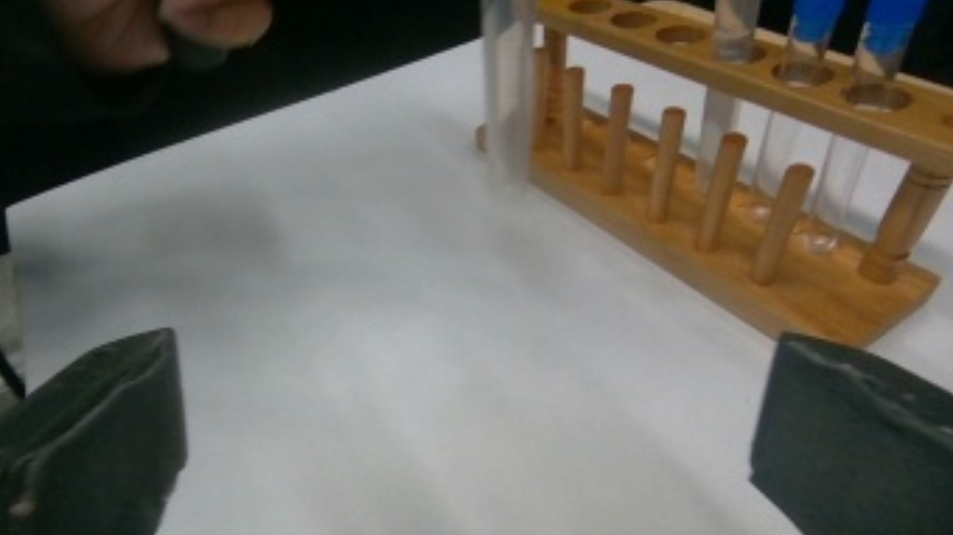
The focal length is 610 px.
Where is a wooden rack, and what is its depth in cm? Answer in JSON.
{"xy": [836, 295], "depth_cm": 25.6}
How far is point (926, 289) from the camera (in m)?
0.252
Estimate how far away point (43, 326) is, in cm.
33.1
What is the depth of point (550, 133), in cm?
36.5
